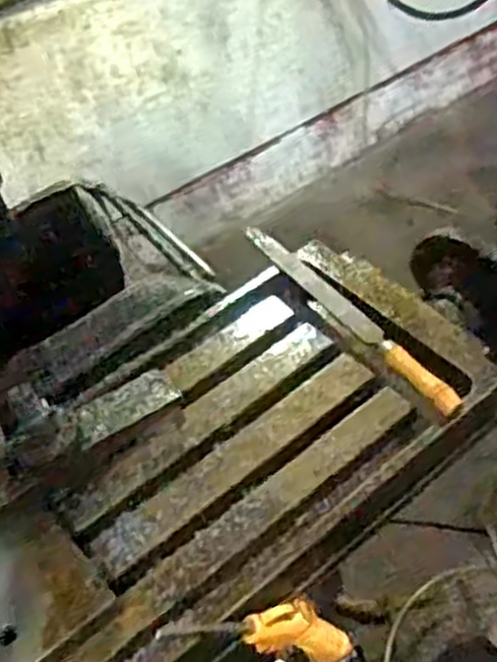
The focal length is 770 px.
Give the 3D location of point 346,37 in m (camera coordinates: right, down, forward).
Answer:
(0.251, -0.740, 1.977)

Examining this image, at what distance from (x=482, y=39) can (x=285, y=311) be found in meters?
2.140

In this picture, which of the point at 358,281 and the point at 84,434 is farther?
the point at 358,281

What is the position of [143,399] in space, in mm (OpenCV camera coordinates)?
(-77, 51, 577)

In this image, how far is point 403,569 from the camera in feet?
4.739

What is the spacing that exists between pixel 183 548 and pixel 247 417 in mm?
113

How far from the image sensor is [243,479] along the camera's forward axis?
1.849ft

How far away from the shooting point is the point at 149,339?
662 mm

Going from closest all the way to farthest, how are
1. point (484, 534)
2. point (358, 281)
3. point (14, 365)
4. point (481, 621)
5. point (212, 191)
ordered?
point (14, 365)
point (358, 281)
point (481, 621)
point (484, 534)
point (212, 191)

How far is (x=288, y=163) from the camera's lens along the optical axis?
2.049 meters

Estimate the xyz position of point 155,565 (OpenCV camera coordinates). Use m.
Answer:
(-0.063, 0.160, 0.529)

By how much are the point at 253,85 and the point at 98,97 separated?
0.392m

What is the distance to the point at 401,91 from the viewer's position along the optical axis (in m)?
2.335

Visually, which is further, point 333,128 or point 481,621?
point 333,128

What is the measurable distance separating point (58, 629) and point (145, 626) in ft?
0.176

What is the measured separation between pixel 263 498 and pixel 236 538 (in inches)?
1.37

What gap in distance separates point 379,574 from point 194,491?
1005 millimetres

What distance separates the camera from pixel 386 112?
232.9 cm

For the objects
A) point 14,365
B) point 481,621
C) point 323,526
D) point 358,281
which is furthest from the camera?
point 481,621

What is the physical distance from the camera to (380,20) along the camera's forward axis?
6.683ft

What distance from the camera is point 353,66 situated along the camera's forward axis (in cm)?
203.5

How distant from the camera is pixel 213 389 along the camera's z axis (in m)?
0.620

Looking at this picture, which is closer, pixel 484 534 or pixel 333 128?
pixel 484 534
